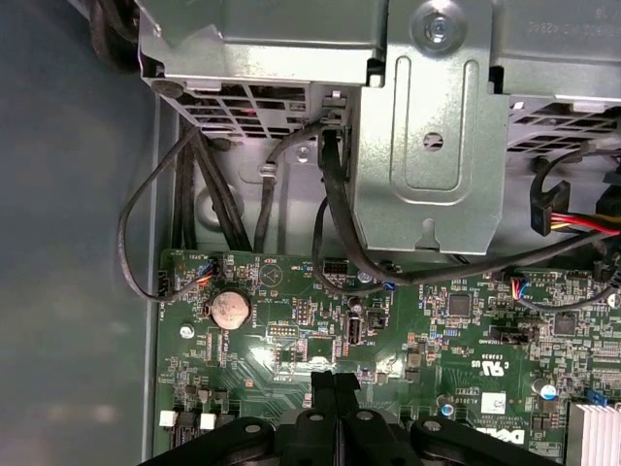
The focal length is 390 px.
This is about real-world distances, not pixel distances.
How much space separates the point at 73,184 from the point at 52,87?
0.032 metres

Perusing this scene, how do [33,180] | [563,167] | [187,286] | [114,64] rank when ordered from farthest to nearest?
[563,167] > [187,286] > [114,64] > [33,180]

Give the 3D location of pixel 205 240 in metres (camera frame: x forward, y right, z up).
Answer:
(0.223, -0.061, -0.001)

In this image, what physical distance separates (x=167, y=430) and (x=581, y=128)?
24.0 centimetres

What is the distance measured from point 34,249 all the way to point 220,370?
0.393 feet

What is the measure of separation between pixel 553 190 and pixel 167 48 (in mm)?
162

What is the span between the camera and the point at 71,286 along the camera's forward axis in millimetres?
135

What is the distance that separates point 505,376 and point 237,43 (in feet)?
0.680

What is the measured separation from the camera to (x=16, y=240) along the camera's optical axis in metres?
0.109

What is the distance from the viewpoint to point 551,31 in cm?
12.2

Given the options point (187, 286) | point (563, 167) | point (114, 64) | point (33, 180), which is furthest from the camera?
point (563, 167)

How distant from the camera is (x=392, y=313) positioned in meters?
0.207

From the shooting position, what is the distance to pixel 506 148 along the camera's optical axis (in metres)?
0.123

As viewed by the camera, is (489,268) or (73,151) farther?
(489,268)

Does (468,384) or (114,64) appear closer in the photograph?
(114,64)

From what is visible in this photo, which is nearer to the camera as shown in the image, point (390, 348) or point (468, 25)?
point (468, 25)

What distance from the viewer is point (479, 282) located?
206mm

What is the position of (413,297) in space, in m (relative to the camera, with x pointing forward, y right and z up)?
(0.207, 0.056, -0.032)

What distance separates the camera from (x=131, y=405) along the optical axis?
18.7 centimetres

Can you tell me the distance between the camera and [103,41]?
0.428 ft

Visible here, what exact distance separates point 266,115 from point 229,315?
0.102 metres

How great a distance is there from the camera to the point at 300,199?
0.719 feet

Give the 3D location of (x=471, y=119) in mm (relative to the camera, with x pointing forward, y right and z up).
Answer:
(123, 52, 38)
